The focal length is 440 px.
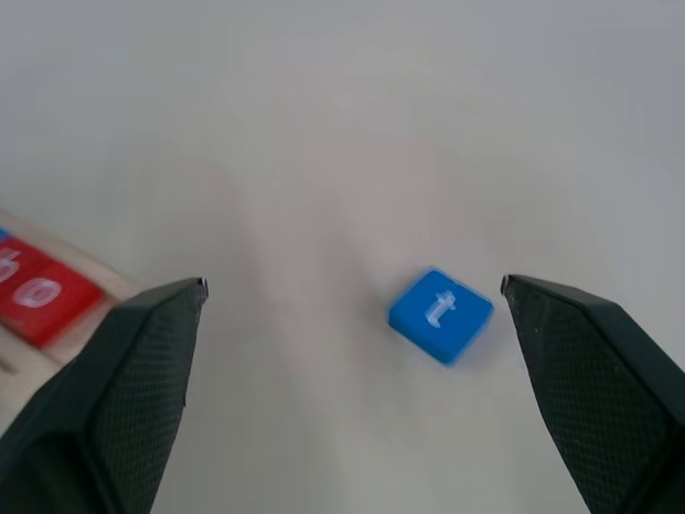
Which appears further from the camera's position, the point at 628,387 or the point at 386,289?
the point at 386,289

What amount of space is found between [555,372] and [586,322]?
0.01 meters

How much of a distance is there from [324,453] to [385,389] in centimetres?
3.4

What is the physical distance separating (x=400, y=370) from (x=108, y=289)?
0.12 m

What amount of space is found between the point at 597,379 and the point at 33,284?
191 mm

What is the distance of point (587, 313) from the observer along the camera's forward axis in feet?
0.24

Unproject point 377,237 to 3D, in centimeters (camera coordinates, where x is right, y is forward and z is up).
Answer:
(1.8, 22.4, 1.0)

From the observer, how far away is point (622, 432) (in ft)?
0.21

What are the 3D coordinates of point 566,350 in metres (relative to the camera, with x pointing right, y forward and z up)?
(0.040, 0.077, -0.016)

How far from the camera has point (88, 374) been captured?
6.0cm

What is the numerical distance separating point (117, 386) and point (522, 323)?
8.1 centimetres

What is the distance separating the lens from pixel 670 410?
2.22 inches

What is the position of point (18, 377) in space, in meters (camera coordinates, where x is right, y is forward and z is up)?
(-0.112, 0.146, -0.042)

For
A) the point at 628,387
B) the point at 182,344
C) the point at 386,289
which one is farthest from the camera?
the point at 386,289

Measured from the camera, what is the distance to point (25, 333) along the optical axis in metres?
0.15

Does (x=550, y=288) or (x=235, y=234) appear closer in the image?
(x=550, y=288)

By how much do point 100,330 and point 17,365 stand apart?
0.11 m

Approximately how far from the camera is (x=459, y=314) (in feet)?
0.58

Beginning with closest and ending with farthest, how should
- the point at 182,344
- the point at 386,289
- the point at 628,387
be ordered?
the point at 628,387 < the point at 182,344 < the point at 386,289

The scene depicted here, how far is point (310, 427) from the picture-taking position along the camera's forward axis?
0.17 m

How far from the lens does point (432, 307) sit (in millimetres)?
179

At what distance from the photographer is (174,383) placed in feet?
0.27

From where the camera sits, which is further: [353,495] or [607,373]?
[353,495]
